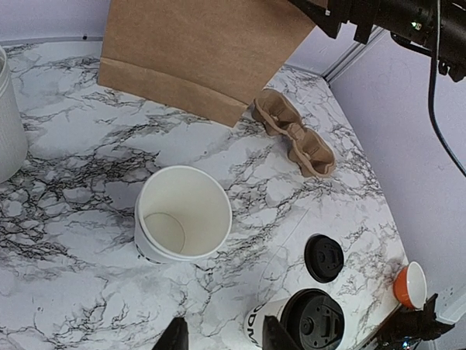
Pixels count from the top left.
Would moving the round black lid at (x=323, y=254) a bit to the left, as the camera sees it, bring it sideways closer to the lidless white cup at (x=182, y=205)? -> Yes.
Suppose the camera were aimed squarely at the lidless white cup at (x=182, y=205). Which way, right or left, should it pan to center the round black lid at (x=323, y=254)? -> Right.
